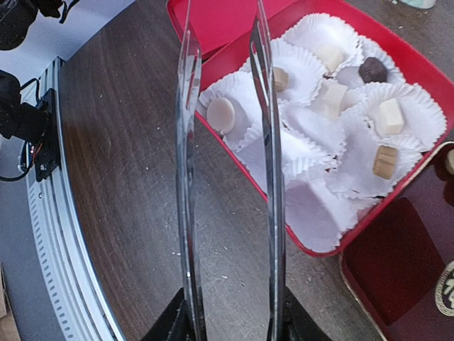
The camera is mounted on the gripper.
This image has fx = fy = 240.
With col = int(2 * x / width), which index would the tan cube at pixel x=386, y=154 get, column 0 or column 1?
column 1

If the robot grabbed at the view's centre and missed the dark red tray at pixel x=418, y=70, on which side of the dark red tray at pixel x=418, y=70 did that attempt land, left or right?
left

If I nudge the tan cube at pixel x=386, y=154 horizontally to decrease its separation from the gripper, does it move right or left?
left

